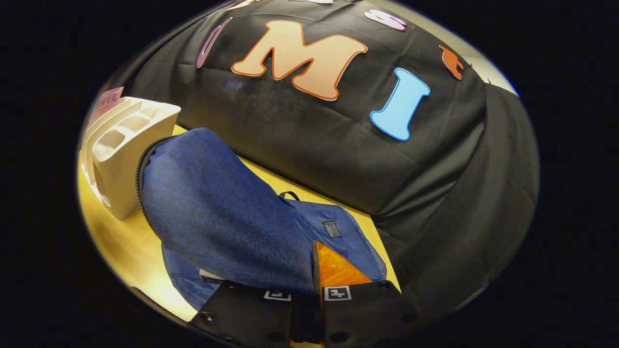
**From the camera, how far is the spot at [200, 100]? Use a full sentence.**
The distance from the camera to the spot at [200, 100] is 43.5 cm.

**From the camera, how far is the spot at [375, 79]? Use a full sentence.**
The distance from the camera to the spot at [375, 79] is 39.8 cm.

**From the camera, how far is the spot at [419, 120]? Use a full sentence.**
The distance from the camera to the spot at [419, 120] is 45.2 cm.

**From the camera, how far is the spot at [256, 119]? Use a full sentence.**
The distance from the camera to the spot at [256, 119] is 48.3 cm.

